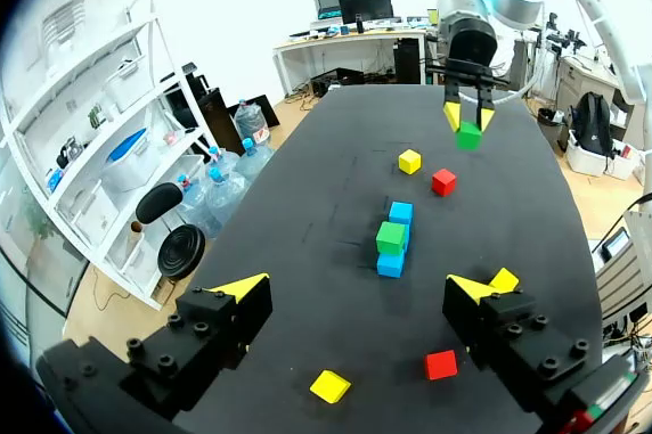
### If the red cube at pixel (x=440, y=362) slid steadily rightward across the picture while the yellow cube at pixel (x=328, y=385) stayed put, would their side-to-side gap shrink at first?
no

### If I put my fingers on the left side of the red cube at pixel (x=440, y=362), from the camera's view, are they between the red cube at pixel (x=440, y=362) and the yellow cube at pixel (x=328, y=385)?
yes

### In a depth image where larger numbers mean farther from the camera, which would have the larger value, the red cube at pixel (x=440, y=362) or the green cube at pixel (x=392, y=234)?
the green cube

